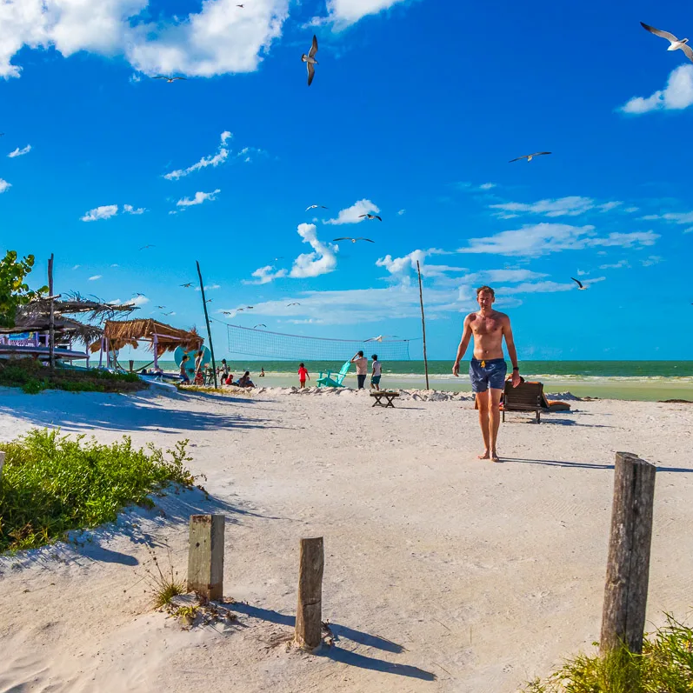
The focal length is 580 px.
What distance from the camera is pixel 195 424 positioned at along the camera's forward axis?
10641 mm

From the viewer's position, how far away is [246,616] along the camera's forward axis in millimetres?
3584

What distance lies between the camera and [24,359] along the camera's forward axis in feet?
48.4

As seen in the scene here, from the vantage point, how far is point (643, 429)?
457 inches

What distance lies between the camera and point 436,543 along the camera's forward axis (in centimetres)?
493

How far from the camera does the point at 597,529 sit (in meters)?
5.16

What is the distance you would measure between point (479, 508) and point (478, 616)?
223cm

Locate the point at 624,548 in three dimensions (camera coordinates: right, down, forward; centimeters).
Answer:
(136, 99, 283)

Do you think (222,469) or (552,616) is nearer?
(552,616)

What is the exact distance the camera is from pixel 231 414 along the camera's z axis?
12688mm

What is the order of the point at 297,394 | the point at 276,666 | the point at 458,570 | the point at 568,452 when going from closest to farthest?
the point at 276,666
the point at 458,570
the point at 568,452
the point at 297,394

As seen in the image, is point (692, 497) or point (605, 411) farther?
point (605, 411)

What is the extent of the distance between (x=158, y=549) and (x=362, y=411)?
10326mm

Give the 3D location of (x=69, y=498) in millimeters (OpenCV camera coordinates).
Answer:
(-2349, 1291, 4899)

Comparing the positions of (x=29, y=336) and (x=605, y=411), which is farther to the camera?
(x=29, y=336)

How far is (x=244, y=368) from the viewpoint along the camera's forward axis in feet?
252

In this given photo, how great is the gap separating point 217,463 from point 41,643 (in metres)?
4.13

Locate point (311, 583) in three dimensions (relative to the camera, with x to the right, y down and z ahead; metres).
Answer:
(-0.19, 1.30, 3.16)

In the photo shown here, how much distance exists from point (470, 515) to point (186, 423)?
654 cm

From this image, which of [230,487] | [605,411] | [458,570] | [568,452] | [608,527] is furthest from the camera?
[605,411]

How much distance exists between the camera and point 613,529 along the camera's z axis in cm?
287

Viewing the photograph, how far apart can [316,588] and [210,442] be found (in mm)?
6133

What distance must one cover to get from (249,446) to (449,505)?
3.87 meters
